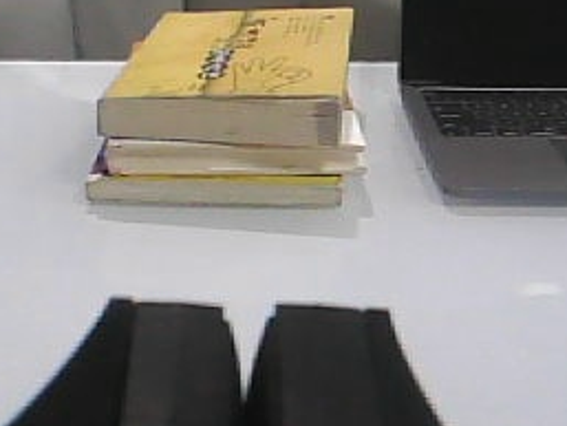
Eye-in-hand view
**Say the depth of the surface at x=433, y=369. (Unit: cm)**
49.2 centimetres

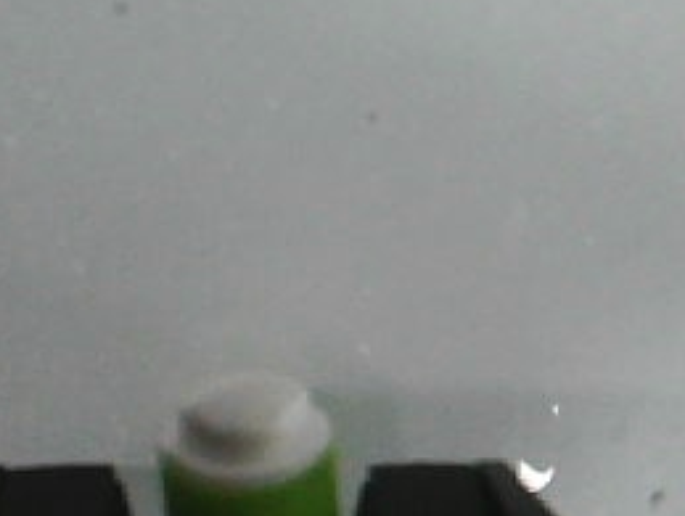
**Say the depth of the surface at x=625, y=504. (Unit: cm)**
13.3 centimetres

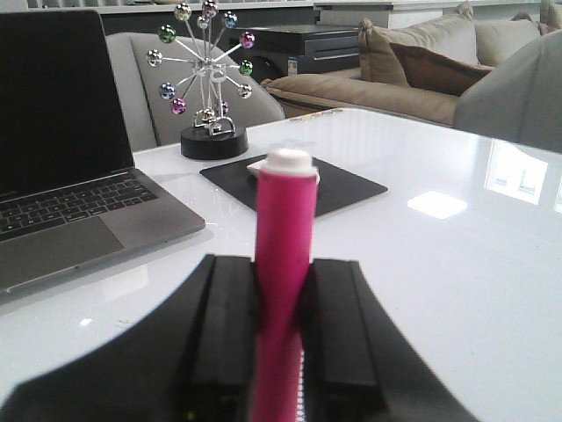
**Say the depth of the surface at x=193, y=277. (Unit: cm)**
10.1 centimetres

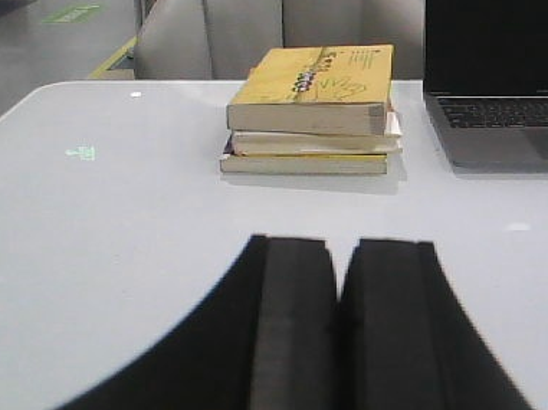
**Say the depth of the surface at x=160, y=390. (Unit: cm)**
7.6 centimetres

